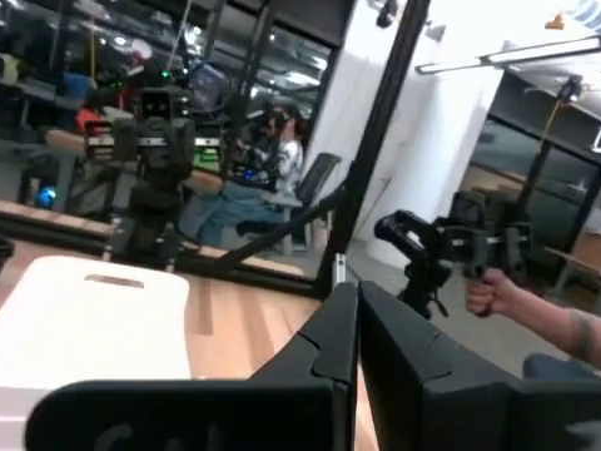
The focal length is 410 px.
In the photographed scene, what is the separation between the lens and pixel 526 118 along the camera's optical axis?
476.7 cm

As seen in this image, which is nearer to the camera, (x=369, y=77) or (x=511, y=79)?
(x=369, y=77)

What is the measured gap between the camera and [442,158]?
428.8cm

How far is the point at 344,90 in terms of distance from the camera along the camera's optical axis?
161.98 inches

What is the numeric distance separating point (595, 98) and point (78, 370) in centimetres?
566.7

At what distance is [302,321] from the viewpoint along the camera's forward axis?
29.38 inches

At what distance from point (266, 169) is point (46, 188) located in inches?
50.53

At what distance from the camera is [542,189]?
16.215ft

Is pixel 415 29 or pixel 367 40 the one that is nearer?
pixel 415 29

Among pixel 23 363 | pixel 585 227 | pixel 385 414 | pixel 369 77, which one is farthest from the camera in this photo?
pixel 585 227

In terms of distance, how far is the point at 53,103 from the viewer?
3.557 meters

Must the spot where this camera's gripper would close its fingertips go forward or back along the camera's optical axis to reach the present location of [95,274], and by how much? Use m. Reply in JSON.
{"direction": "forward", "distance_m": 0.298}

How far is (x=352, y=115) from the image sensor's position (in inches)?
164.13

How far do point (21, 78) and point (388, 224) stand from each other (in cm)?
374.2

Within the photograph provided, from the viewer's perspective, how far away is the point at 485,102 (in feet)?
13.573

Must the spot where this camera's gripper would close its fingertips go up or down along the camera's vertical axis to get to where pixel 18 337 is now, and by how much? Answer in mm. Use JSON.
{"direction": "down", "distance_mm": 55}

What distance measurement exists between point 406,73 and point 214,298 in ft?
1.808

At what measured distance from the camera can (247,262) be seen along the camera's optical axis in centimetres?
95.7

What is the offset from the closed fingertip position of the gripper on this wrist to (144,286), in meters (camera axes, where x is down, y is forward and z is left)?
(0.042, 0.309, 0.173)

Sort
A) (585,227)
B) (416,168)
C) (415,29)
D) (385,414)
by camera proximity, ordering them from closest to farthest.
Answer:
(385,414), (415,29), (416,168), (585,227)

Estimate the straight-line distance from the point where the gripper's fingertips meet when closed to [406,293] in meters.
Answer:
0.925

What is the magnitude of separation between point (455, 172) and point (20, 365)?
4490 mm

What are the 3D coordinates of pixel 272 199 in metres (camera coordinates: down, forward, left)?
(-0.153, 2.446, 0.165)

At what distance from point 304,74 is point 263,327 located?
391.7 cm

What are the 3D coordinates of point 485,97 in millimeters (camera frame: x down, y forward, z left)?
(-1334, 4124, -1921)

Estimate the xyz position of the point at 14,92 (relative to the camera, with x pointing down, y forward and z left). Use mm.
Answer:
(-1118, 3484, 2395)

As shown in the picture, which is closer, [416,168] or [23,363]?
[23,363]
